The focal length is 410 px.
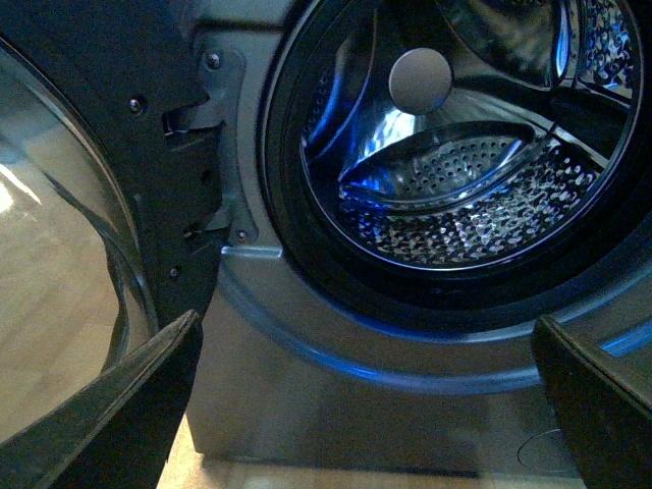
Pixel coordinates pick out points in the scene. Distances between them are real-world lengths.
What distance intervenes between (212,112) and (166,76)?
0.171 feet

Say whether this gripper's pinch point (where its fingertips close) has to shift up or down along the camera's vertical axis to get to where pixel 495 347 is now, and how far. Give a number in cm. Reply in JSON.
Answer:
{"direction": "down", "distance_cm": 8.8}

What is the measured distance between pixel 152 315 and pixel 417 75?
63.5 centimetres

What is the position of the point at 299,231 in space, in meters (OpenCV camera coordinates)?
(-0.025, -0.017, 0.383)

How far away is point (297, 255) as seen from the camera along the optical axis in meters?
0.394

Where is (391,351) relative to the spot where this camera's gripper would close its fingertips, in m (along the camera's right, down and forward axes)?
(0.063, 0.094, 0.348)

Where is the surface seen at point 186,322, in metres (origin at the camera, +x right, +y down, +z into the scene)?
(-0.031, 0.016, 0.089)

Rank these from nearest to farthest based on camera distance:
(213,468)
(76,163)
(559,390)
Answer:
(559,390)
(76,163)
(213,468)

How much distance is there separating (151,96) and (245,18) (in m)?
0.091

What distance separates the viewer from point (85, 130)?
0.690ft

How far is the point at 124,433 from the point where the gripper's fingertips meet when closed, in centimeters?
5.7

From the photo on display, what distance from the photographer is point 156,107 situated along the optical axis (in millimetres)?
250

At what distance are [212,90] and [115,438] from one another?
287mm

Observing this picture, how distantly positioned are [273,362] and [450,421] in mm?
235

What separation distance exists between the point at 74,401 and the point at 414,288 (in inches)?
16.28

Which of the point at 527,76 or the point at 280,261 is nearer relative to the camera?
the point at 280,261

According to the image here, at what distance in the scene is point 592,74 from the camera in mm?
549

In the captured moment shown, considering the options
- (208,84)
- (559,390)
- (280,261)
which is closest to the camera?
(559,390)

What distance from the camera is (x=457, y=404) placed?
0.484 metres

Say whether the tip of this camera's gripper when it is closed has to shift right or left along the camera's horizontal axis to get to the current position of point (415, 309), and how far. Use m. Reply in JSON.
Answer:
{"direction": "right", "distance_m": 0.085}

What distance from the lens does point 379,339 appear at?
0.442 metres

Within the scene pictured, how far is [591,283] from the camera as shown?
0.403 metres

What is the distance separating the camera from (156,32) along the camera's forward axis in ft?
0.779

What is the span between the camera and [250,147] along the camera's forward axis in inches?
13.01

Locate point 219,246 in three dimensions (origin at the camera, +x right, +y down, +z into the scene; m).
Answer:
(-0.095, -0.004, 0.363)

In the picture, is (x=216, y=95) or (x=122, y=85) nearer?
(x=122, y=85)
